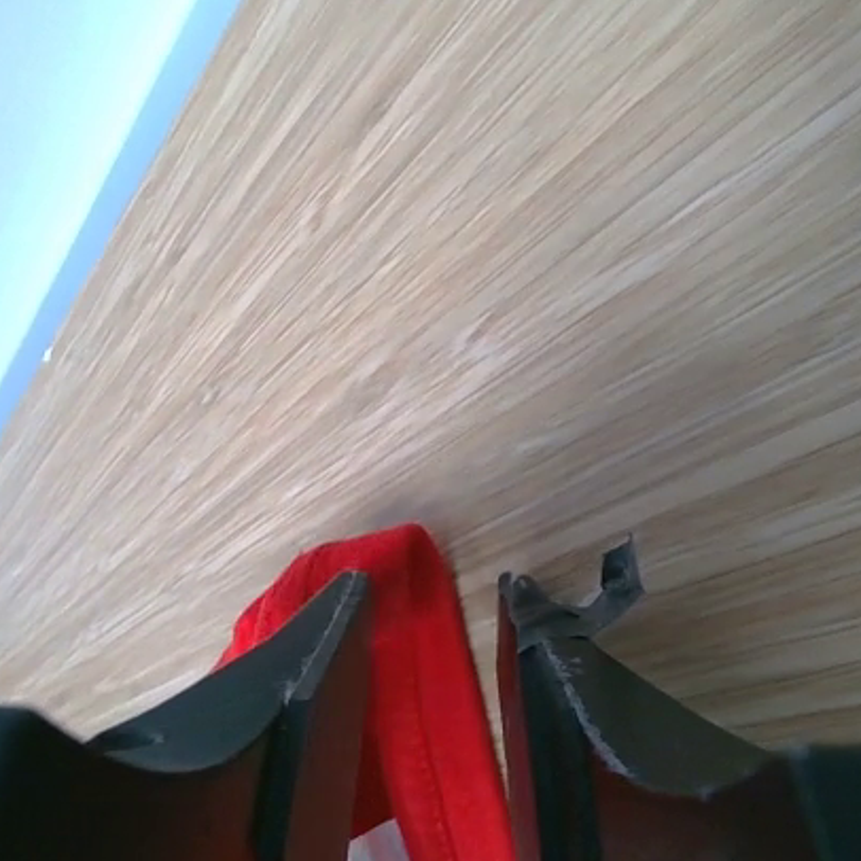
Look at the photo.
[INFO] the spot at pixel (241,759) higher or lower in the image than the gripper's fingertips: lower
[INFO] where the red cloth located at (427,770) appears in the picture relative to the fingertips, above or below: below
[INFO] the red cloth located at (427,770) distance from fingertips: 0.035 m
